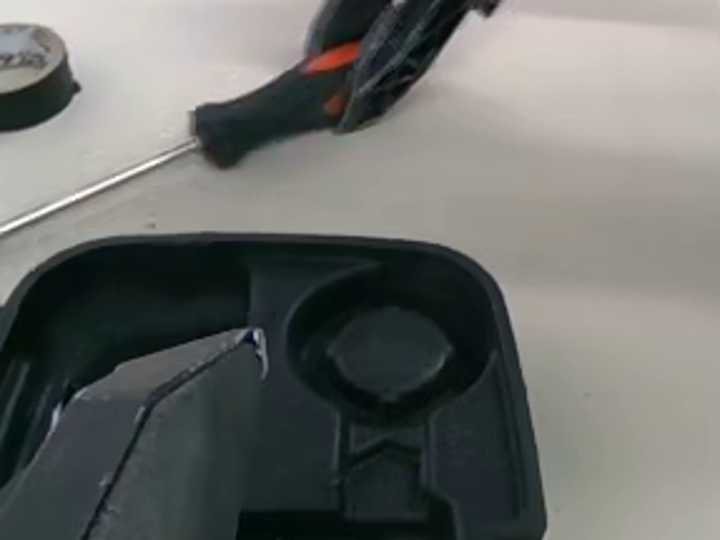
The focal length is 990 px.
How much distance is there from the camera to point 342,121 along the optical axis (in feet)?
1.279

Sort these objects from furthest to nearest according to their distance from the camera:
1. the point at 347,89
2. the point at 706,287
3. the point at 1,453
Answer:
the point at 347,89 > the point at 706,287 > the point at 1,453

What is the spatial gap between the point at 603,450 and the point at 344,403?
74mm

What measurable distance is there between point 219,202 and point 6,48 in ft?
0.413

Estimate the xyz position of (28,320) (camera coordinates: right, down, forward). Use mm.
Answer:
(-89, 14, 288)

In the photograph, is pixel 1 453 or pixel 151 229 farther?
pixel 151 229

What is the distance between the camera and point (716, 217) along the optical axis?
35.1 centimetres

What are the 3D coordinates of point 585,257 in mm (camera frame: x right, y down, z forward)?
(78, -4, 335)

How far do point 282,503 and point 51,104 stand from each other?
0.752 ft

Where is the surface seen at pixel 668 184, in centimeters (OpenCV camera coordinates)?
(11.7, -3.3, 36.5)

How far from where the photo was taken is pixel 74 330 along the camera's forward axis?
0.975 ft

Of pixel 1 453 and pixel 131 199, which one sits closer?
pixel 1 453

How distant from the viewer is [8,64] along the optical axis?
0.416 metres

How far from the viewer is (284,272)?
0.299 meters

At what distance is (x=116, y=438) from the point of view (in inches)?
2.94

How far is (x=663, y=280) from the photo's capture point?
0.326 metres

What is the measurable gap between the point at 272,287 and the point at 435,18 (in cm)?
13.9

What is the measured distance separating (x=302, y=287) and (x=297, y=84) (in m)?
0.114

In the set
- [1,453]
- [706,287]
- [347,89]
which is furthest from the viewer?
[347,89]

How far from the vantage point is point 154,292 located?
30.7 cm

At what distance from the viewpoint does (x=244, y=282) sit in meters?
0.305

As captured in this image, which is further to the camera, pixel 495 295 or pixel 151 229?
pixel 151 229

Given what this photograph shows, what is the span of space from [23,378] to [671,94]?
0.914 feet
